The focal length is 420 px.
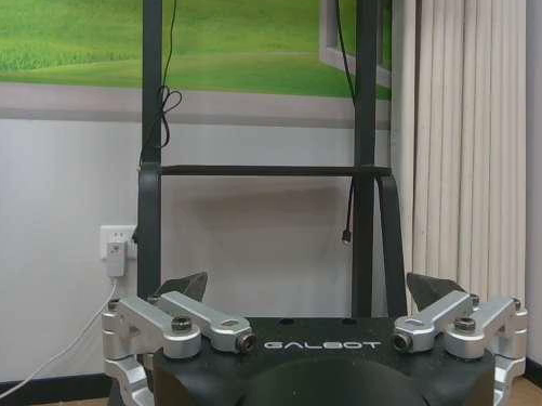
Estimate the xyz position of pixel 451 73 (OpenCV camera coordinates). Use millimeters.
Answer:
(468, -337, 1062)

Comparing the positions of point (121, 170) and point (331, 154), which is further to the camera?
point (331, 154)

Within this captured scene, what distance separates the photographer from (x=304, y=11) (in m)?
1.107

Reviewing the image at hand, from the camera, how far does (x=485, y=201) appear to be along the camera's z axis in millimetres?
1100

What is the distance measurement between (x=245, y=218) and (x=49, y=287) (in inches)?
19.83

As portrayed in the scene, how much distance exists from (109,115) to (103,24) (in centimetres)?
22.0

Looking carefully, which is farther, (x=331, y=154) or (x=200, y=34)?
(x=331, y=154)

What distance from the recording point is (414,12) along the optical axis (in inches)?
41.08

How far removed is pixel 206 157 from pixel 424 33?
645mm

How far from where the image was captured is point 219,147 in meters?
1.102

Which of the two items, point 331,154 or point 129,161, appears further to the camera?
point 331,154

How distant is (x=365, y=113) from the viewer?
105.3cm

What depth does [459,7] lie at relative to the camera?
1055 mm

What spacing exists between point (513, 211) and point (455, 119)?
29.9cm

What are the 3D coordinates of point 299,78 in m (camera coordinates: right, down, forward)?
(0.076, -0.335, 1.122)

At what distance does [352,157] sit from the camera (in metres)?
1.175

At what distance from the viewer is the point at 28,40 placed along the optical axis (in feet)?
3.251

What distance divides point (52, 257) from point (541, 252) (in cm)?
126.1

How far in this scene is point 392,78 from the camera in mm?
1127

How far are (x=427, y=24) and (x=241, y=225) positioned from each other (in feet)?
2.323

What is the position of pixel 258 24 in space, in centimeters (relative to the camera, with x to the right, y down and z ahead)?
(-3.4, -46.8, 108.8)
